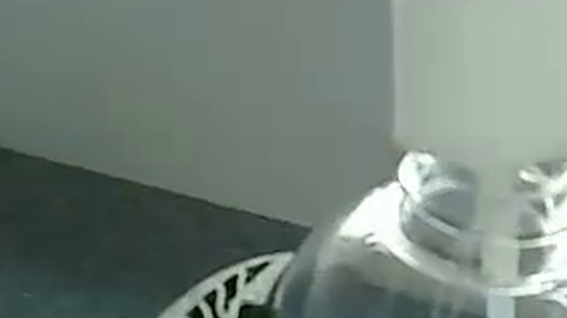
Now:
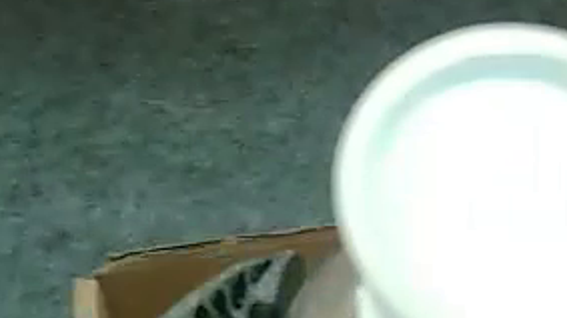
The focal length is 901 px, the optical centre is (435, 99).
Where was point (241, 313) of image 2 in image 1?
on the gripper
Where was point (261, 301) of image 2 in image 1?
on the gripper
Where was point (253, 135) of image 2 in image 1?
out of view
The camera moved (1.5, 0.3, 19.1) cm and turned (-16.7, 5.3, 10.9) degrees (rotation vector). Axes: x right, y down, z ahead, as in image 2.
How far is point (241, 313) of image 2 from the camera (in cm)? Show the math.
Match in image 1: it moves with the camera, so can't triangulate
Depth by eye ≈ 10.5 cm
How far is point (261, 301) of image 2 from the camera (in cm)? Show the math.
Match in image 1: it moves with the camera, so can't triangulate
Depth by eye ≈ 10.7 cm
